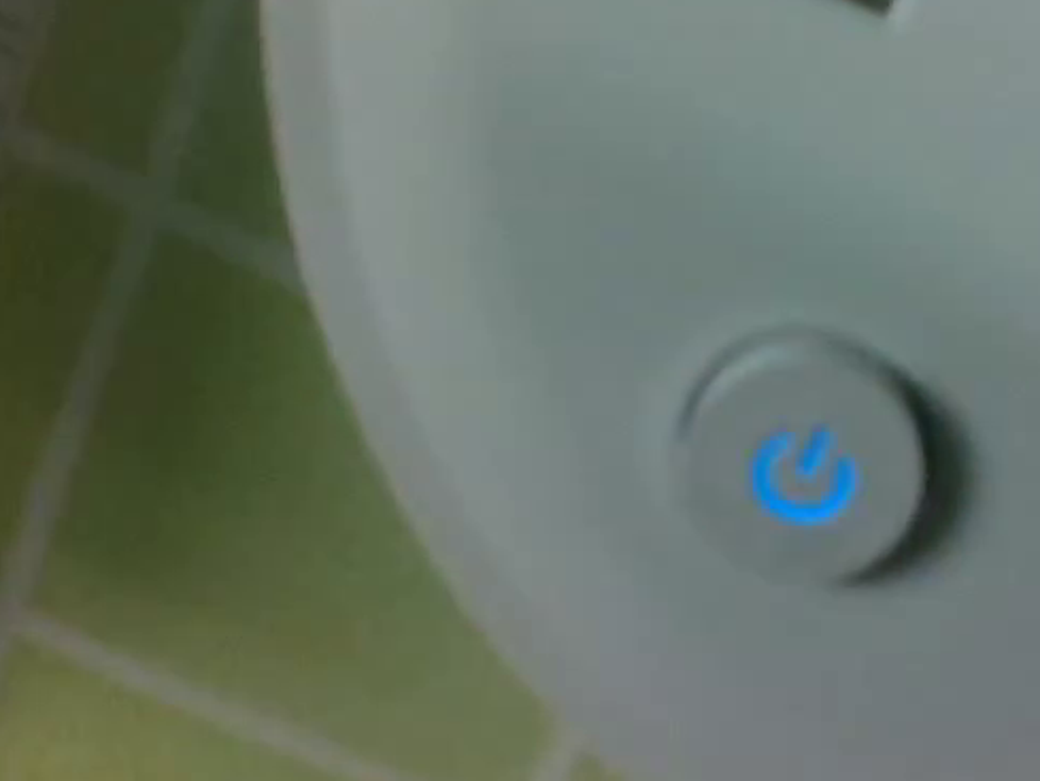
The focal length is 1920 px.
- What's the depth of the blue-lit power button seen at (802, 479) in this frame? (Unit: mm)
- The blue-lit power button seen at (802, 479) sits about 118 millimeters away.
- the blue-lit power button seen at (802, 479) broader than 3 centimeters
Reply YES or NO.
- NO
